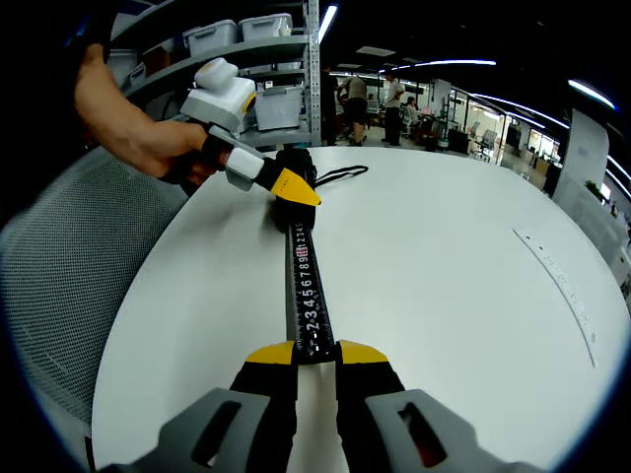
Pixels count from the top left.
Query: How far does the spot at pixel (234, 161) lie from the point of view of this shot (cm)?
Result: 18.0 centimeters
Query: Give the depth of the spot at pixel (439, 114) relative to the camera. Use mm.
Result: 3852 millimeters
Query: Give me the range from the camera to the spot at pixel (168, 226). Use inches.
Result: 10.6 inches
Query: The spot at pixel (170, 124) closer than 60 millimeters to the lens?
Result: No
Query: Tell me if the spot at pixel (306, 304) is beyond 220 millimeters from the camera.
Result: No
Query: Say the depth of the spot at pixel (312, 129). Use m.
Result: 0.913 meters
